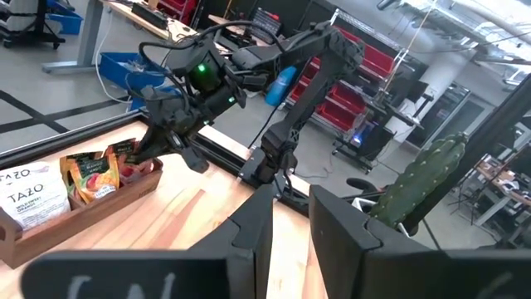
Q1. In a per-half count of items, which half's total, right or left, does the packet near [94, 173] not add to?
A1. Right.

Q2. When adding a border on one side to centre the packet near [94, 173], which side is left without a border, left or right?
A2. Right.

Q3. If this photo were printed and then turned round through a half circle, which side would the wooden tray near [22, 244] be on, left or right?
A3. Right.

